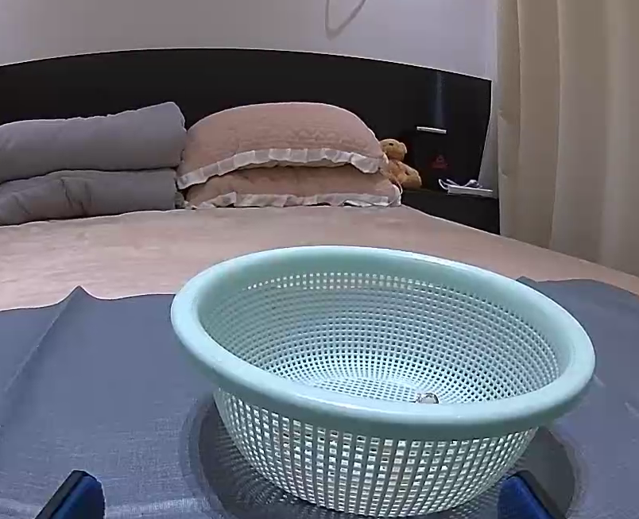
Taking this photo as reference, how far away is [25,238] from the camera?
93.0cm

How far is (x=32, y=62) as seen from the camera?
151.7 cm

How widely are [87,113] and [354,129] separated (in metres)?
0.962

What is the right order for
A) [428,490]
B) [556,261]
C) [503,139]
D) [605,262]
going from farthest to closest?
[503,139] > [605,262] > [556,261] > [428,490]

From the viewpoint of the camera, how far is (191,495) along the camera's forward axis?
0.190 meters

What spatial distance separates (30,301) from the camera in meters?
0.462

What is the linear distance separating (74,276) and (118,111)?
1.280 m

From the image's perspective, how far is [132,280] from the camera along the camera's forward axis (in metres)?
0.555

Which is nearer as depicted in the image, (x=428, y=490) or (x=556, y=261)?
(x=428, y=490)

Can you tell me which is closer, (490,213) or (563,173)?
(563,173)

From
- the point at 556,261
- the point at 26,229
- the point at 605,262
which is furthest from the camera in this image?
the point at 605,262

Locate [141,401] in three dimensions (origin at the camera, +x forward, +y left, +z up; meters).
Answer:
(0.267, 0.105, -0.082)

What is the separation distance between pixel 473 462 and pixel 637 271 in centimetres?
136.3

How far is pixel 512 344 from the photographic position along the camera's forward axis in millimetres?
260

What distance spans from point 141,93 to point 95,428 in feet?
5.525

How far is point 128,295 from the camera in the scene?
0.487 m

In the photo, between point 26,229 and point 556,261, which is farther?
point 26,229

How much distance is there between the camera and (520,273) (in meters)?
0.678

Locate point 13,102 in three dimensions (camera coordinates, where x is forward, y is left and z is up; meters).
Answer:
(1.514, 1.121, 0.635)

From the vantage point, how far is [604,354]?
365 mm

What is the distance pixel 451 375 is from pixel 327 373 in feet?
0.255

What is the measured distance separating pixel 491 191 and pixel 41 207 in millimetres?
1596

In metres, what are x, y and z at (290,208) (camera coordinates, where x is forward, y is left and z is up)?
(1.386, 0.081, 0.145)
